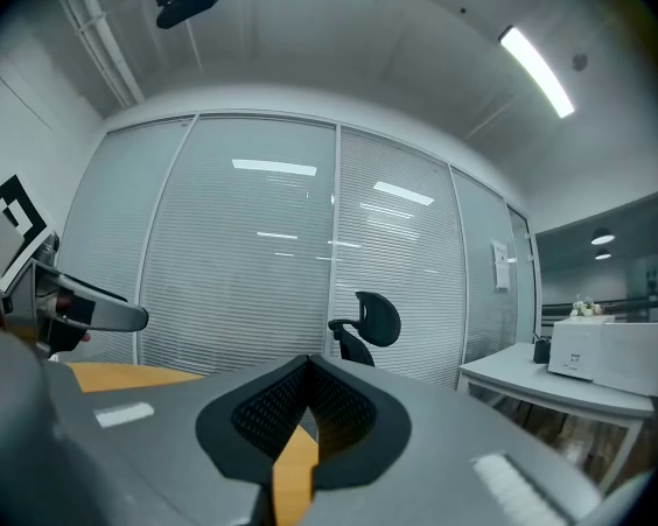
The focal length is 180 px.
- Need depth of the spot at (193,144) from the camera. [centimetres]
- 84.5 cm
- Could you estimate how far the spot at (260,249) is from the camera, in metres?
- 0.844 m
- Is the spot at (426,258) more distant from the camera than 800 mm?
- yes
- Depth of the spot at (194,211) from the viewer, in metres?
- 0.789 m
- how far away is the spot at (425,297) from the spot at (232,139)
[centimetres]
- 157.9 cm
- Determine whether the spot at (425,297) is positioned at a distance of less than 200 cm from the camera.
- yes
